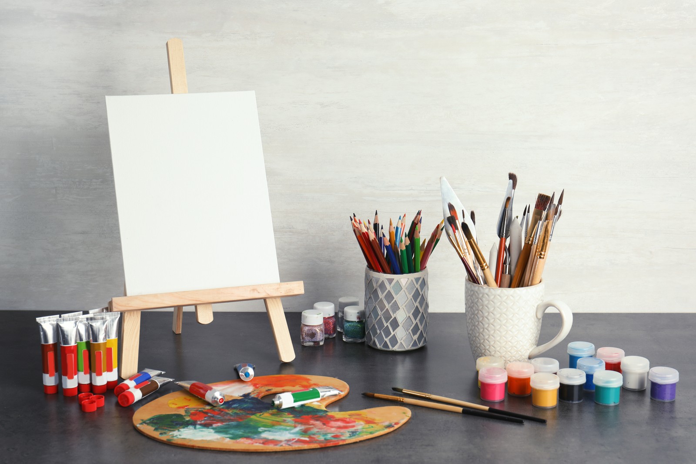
The paintbrush seen at column 445, row 408 is at a depth of 104.0 cm.
The blank white canvas is at a depth of 117.4 cm.
The ceramic pencil holder seen at column 510, row 321 is at a depth of 112.7 cm.
The spot at column 295, row 108 is at a depth of 136.3 cm.
The wooden easel is at a depth of 114.3 cm.
The red cap paint tube seen at column 68, row 355 is at a depth of 107.8 cm.
